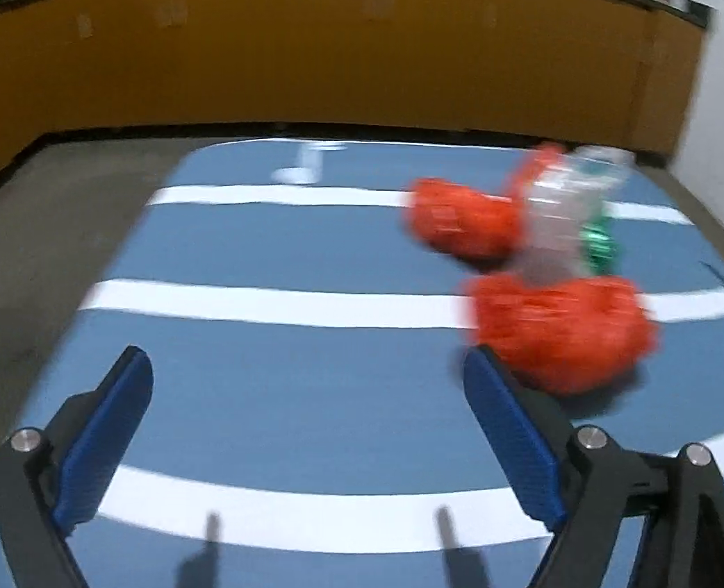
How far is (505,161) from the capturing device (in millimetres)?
427

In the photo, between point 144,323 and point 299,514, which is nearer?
point 299,514

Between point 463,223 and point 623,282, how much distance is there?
0.118m

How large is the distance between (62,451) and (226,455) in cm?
12.9

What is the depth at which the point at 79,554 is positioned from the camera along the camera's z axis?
0.131 meters

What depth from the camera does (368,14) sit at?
125.4 cm

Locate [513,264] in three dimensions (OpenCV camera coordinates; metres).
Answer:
(0.113, -0.020, 0.302)

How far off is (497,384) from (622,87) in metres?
1.907

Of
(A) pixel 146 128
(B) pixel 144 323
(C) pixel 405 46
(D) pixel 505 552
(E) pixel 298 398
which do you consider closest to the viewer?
(D) pixel 505 552

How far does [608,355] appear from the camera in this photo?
18.6cm

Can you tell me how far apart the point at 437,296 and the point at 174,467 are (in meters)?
0.185

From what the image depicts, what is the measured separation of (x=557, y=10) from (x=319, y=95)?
0.999 m

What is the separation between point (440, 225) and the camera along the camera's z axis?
11.69 inches

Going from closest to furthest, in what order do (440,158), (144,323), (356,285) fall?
(144,323)
(356,285)
(440,158)

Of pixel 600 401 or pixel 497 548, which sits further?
pixel 600 401

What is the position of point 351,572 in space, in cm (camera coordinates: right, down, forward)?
(0.0, 11.6, 14.9)

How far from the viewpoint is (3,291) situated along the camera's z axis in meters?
0.868

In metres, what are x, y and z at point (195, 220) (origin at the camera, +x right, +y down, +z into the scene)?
(-0.133, -0.057, 0.319)

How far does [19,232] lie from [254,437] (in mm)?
1394

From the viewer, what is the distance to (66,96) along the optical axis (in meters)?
1.352

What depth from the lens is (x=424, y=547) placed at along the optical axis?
0.522 feet

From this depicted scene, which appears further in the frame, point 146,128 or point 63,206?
point 146,128

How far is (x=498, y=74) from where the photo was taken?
140.9 centimetres
